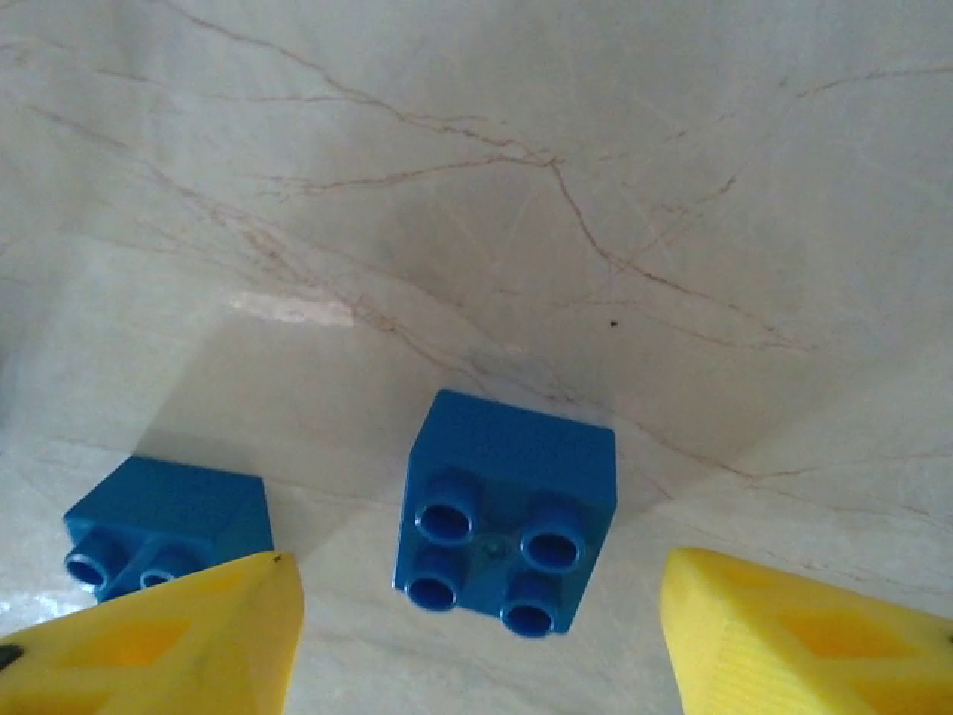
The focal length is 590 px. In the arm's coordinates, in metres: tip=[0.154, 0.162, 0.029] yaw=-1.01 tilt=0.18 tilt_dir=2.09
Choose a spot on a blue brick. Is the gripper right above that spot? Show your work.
Blue brick: at (507, 514)
Going straight down, the gripper lands at: (479, 576)
Error right in the image: about 0.004 m
Error up in the image: about 0.013 m
Image right, in the arm's axes = (cos(yaw), sin(yaw)) = (cos(-1.01), sin(-1.01)) = (0.532, -0.847)
Image up, in the arm's axes = (-sin(yaw), cos(yaw)) = (0.847, 0.532)
Move = error right * image right + error up * image up = 0.004 * (0.532, -0.847) + 0.013 * (0.847, 0.532) = (0.013, 0.004) m
Target = tip + move = (0.154, 0.162) + (0.013, 0.004) = (0.167, 0.166) m
Length of the move = sqrt(0.013^2 + 0.004^2) = 0.014 m
Lined up (within 0.02 m)? 0.014 < 0.02, so yes
